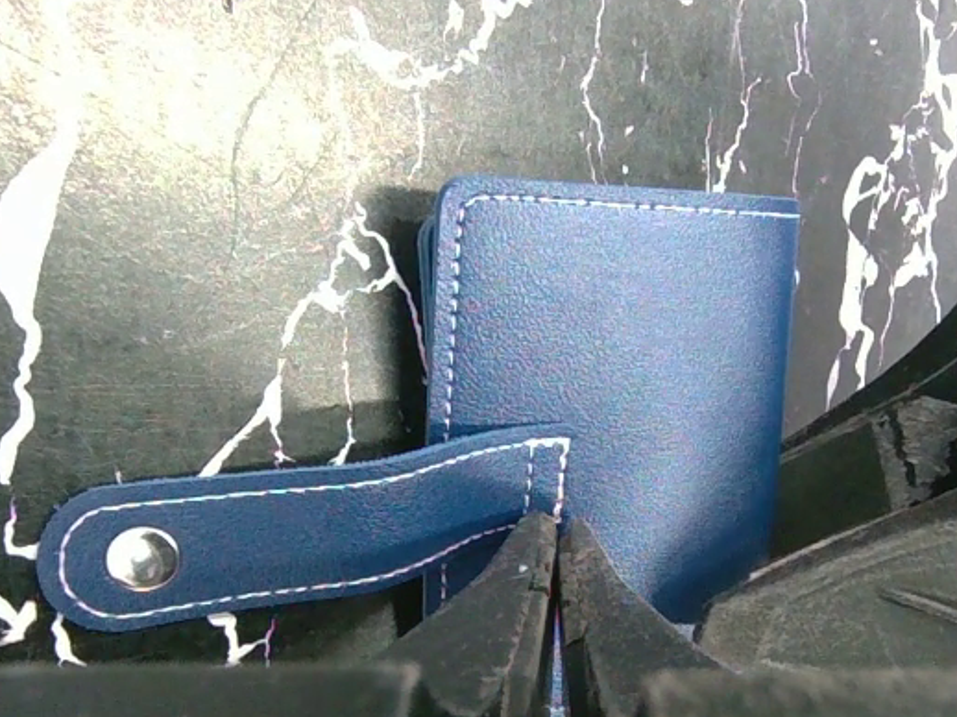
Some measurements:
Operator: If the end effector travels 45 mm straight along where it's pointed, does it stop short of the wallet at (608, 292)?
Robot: no
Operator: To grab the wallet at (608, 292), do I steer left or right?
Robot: right
